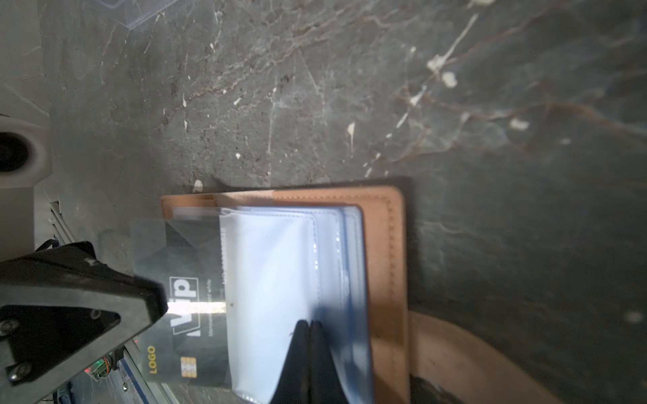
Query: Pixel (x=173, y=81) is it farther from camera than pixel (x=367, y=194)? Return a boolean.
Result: True
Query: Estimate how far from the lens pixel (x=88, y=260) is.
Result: ~131mm.
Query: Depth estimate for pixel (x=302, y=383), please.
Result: ~62mm.
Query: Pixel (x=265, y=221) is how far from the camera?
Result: ~102mm.
